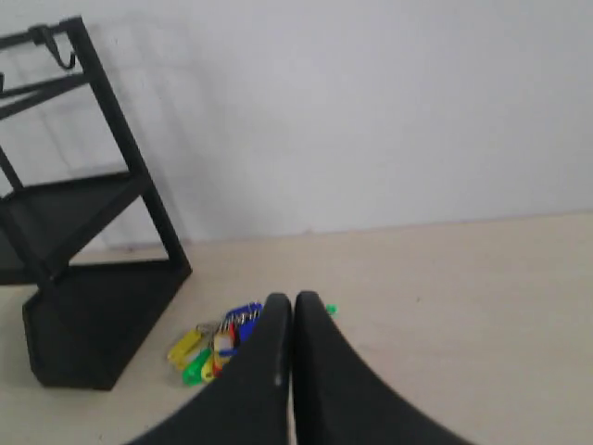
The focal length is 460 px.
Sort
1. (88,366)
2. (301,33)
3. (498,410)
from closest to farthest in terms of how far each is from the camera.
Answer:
(498,410) → (88,366) → (301,33)

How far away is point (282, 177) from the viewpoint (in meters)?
0.681

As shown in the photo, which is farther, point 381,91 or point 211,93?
point 211,93

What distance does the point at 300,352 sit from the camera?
0.299ft

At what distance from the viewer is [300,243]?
0.701 m

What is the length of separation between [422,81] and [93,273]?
1.905ft

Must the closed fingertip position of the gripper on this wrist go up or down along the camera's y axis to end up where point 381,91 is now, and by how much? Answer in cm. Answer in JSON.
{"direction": "up", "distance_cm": 17.6}

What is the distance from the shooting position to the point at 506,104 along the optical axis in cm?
55.8

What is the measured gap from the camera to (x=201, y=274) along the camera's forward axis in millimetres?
686

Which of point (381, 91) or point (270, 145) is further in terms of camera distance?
point (270, 145)

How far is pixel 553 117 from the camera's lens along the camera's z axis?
554mm

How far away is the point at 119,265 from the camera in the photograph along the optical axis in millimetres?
727

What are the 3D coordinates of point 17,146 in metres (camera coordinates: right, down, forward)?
(-0.465, -0.096, 0.772)

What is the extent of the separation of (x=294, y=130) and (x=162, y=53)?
206 mm

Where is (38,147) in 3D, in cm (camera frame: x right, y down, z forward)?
(-42.4, -9.3, 76.1)

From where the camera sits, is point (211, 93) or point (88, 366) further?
point (211, 93)

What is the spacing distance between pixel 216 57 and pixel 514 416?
520 millimetres

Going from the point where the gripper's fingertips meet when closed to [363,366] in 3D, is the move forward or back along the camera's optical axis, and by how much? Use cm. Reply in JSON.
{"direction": "back", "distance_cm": 3.9}

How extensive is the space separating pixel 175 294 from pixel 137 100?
286 millimetres

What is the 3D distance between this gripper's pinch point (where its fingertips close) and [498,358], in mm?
383

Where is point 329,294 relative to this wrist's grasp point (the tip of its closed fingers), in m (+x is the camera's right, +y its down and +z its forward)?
(0.044, 0.082, 0.455)

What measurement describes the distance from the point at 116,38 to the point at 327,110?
0.304m

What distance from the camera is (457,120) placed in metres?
0.581

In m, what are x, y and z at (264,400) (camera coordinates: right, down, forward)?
(-0.005, 0.030, 0.071)

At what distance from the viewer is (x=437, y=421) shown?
391mm

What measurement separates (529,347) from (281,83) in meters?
0.417

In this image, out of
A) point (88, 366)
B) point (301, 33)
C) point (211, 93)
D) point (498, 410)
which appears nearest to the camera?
point (498, 410)
